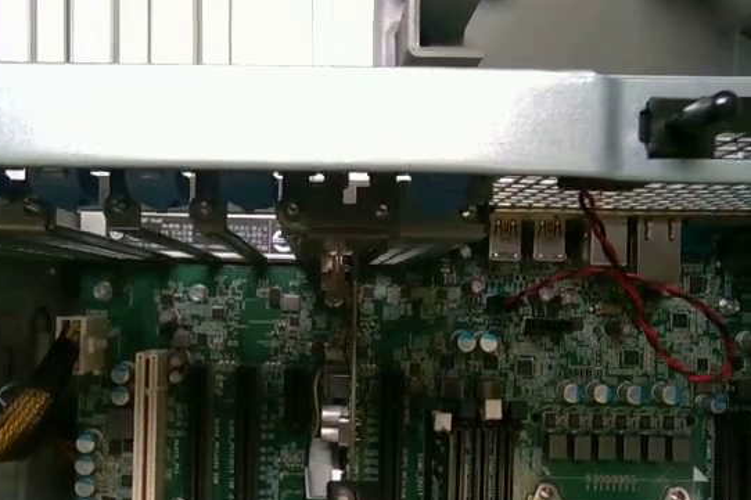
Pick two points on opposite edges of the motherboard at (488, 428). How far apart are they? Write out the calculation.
Real size ≈ 27.5 cm
Endpoints: (79, 412), (714, 437)
Size in the image = √((714 - 79)² + (437 - 412)²) = 635 px
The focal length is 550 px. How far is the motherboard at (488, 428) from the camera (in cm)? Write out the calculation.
Distance = focal length · real size / size in the image = 550 · 27.5 / 635 = 23.8 cm
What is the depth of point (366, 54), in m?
0.253
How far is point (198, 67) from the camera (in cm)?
8.5
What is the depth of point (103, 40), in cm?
25.6
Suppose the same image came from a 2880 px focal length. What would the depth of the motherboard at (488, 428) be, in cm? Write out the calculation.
Distance = focal length · real size / size in the image = 2880 · 27.5 / 635 = 124.7 cm
